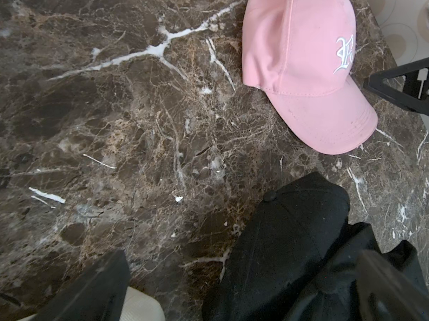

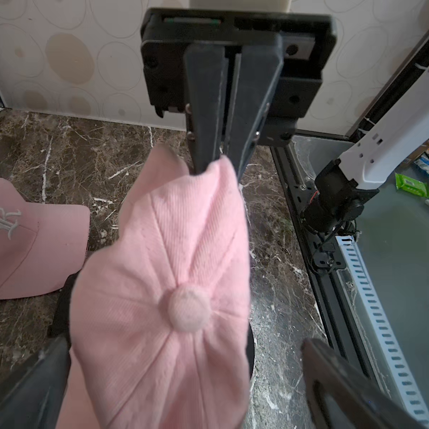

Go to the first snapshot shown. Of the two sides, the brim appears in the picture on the right.
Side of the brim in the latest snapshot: left.
